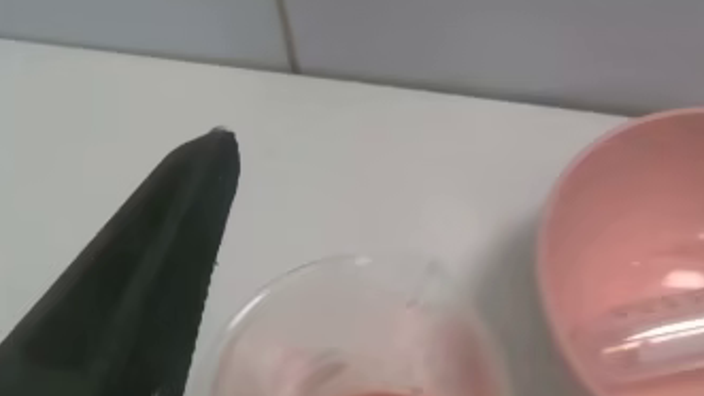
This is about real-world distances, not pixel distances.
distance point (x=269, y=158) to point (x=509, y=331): 15 centimeters.
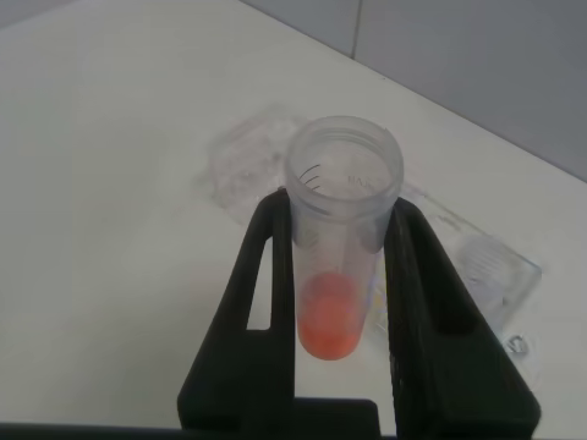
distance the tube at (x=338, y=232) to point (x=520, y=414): 6 centimeters.
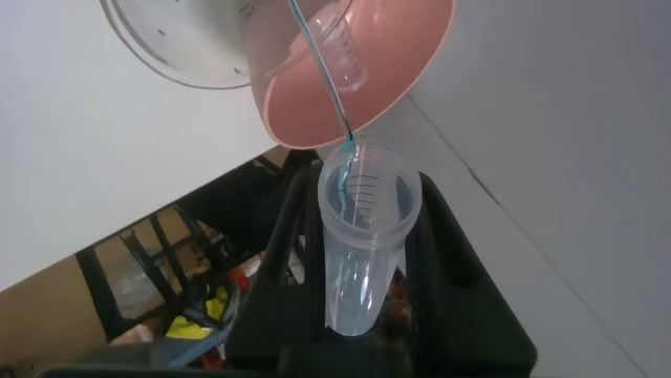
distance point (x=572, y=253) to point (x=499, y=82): 19 centimeters.
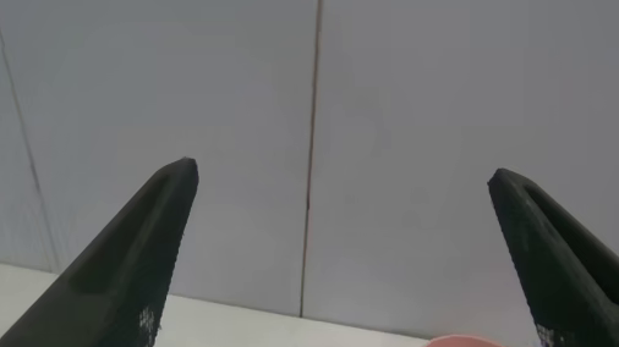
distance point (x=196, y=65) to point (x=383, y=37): 21 centimeters.
